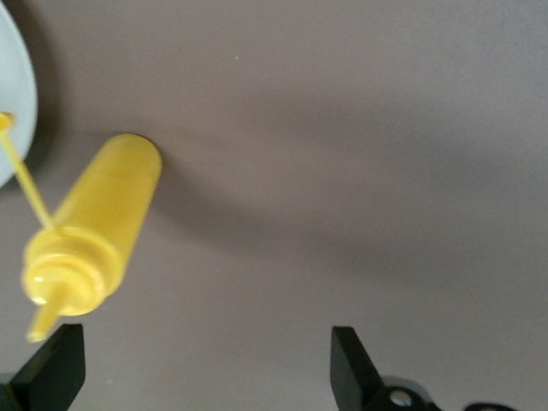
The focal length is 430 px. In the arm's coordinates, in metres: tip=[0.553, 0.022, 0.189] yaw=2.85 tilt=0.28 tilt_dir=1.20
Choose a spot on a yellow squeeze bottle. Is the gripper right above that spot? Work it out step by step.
Yellow squeeze bottle: at (77, 256)
Going straight down, the gripper lands at: (227, 164)
Offset right in the picture ≈ -0.065 m
Offset up in the picture ≈ 0.010 m (measured in the arm's xy plane; from this camera angle, the point appears below the landing spot)
Picture right, in the arm's axes = (cos(yaw), sin(yaw)) = (cos(2.85), sin(2.85)) = (-0.958, 0.287)
Picture up, in the arm's axes = (-sin(yaw), cos(yaw)) = (-0.287, -0.958)
Move = offset right × picture right + offset up × picture up = -0.065 × (-0.958, 0.287) + 0.010 × (-0.287, -0.958) = (0.059, -0.028) m
Goal = tip + move = (0.553, 0.022) + (0.059, -0.028) = (0.612, -0.006) m
Distance to move = √(0.059² + (-0.028)²) = 0.065 m
Lined up (within 0.02 m)? 0.065 ≥ 0.02, so no
